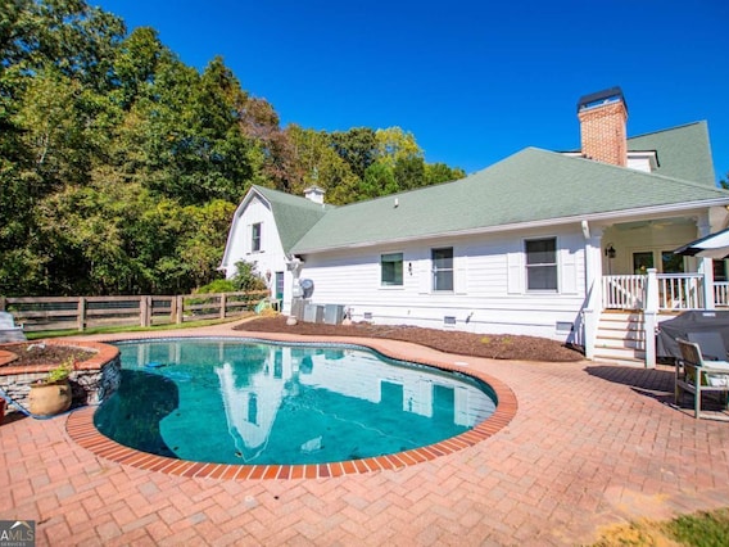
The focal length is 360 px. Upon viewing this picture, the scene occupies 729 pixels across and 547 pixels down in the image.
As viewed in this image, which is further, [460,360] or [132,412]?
[460,360]

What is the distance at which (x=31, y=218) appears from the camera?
44.9 ft

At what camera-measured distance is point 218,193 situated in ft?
84.3

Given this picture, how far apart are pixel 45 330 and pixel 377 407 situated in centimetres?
1308

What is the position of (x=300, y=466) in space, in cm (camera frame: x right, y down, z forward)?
(-60, 184, 343)

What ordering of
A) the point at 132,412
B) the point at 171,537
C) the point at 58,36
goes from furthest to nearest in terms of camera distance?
the point at 58,36 > the point at 132,412 > the point at 171,537

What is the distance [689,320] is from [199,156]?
2726 centimetres

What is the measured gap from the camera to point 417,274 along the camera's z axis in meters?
13.3

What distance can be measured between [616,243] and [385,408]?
37.3ft

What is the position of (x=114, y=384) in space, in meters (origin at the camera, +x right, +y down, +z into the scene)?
(-4.69, 2.09, 6.78)

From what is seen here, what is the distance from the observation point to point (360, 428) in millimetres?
5394

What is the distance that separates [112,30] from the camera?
28.6 m

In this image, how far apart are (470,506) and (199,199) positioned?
27.2m

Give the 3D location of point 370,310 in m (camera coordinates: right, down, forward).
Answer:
(0.25, 1.52, 14.86)

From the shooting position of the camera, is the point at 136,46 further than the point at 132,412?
Yes

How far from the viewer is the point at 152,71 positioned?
2908 centimetres

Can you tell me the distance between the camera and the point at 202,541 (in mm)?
2387

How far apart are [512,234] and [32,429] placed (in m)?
11.2

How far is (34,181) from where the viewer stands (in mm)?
14556

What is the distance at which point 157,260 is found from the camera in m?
19.5

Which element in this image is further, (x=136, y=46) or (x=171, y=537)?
(x=136, y=46)

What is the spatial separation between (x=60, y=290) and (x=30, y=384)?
1482cm

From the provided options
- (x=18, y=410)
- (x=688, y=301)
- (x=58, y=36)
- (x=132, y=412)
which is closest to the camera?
(x=18, y=410)
